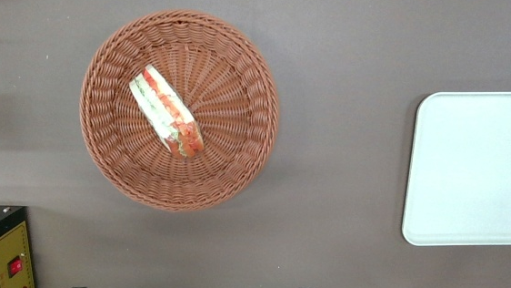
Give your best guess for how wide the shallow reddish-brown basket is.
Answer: The shallow reddish-brown basket: about 28.8cm.
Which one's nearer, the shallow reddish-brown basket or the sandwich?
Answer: The sandwich, it seems.
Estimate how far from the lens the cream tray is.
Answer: That's 59.6cm.
